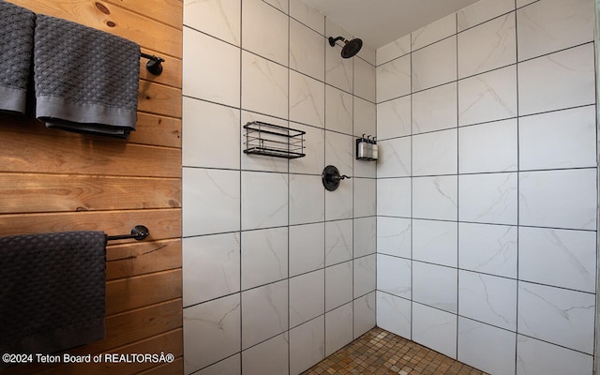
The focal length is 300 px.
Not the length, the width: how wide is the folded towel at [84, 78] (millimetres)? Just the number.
386
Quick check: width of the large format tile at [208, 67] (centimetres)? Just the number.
40.4
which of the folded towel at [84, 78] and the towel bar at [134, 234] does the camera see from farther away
towel bar
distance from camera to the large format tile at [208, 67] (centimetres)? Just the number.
132.9
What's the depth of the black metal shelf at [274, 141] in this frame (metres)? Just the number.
1.543
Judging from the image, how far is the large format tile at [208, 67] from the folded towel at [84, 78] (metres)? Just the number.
0.495
